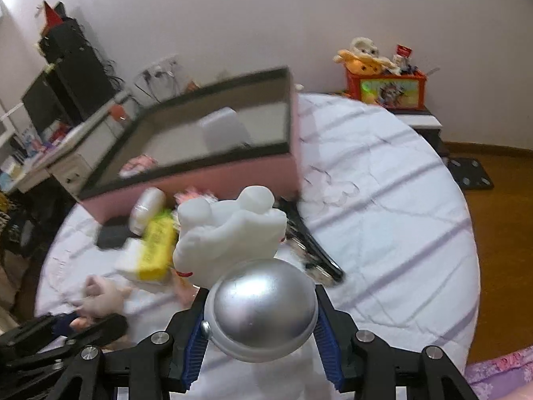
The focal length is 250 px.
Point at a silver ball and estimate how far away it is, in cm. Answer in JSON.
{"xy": [261, 309], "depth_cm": 8.2}
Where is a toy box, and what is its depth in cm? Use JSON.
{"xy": [403, 92], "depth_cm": 75.1}
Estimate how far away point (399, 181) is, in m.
0.200
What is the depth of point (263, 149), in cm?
19.1
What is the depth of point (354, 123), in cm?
27.1
